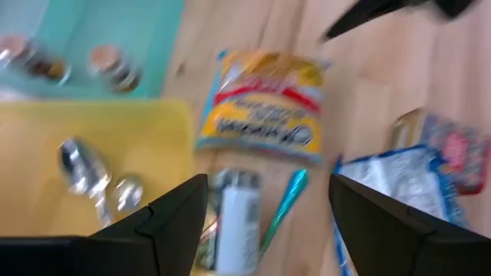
In standard image coordinates, is the x value of the spice jar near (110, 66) less than half the image width?
Options: yes | no
yes
After giving the photo a quarter turn to the left, is the gripper above or below the spice jar?
Options: below | above
above
